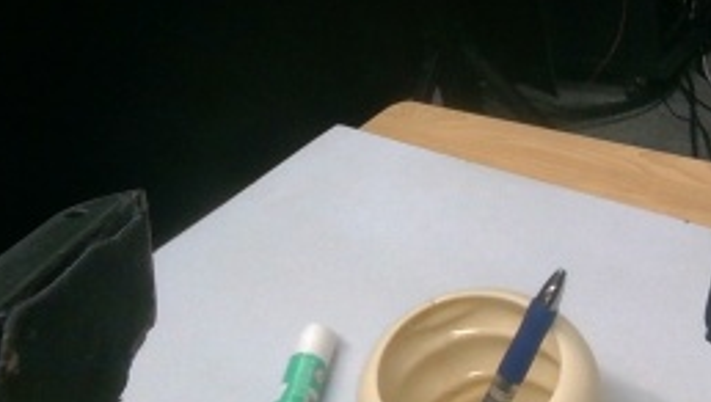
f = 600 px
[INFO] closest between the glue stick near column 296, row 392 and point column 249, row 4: glue stick near column 296, row 392
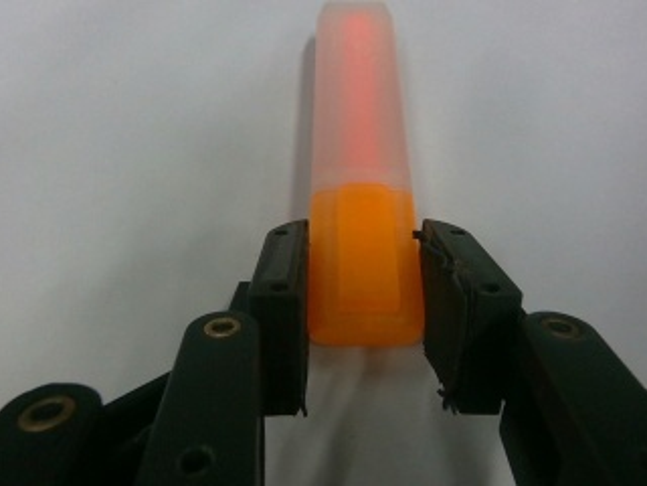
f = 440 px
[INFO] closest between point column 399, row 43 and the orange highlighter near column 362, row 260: orange highlighter near column 362, row 260
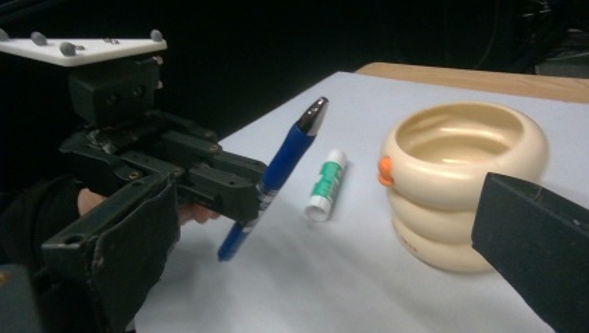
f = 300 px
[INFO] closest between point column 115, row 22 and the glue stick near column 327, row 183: glue stick near column 327, row 183
